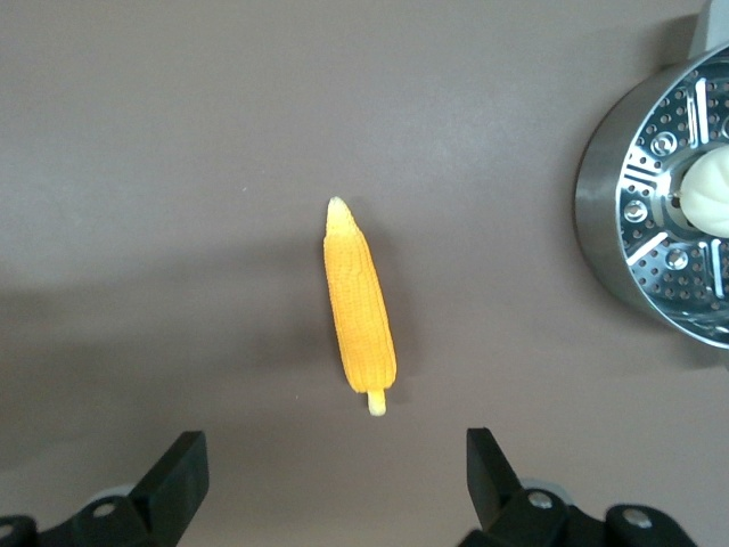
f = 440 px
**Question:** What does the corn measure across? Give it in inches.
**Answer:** 1.8 inches

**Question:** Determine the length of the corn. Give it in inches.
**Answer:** 8.2 inches

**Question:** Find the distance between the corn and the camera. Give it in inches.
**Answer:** 15.2 inches

